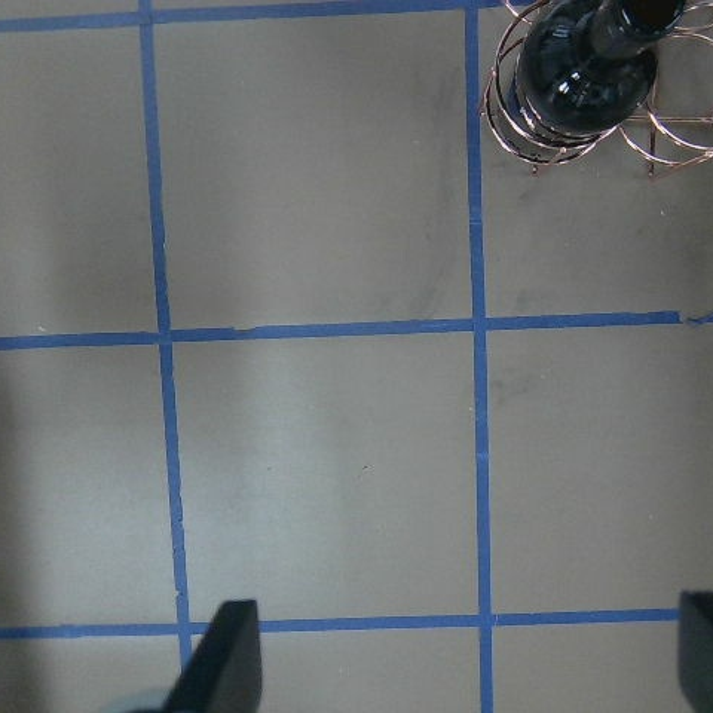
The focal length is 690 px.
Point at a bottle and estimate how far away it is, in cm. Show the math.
Position in the image: (585, 70)
Edge pixels: (530, 32), (652, 82)
Apparent size = sqrt((652 - 530)**2 + (82 - 32)**2) = 132 px
Actual size ~ 6.8 cm
Distance from the camera = focal length * actual size / apparent size = 690 * 6.8 / 132 = 35.5 cm
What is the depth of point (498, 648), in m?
0.557
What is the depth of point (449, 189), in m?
0.520
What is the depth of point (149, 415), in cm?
54.2
